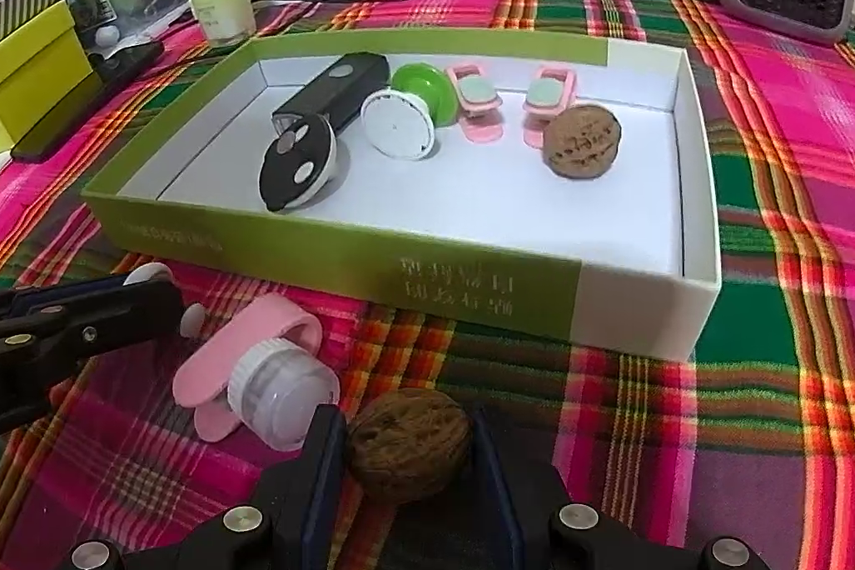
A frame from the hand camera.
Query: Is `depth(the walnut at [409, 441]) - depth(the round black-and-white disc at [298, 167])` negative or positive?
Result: negative
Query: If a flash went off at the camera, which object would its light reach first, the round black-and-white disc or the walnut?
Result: the walnut
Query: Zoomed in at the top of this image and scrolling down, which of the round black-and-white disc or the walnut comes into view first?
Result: the round black-and-white disc
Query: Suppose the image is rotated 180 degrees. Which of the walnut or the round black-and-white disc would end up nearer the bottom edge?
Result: the round black-and-white disc
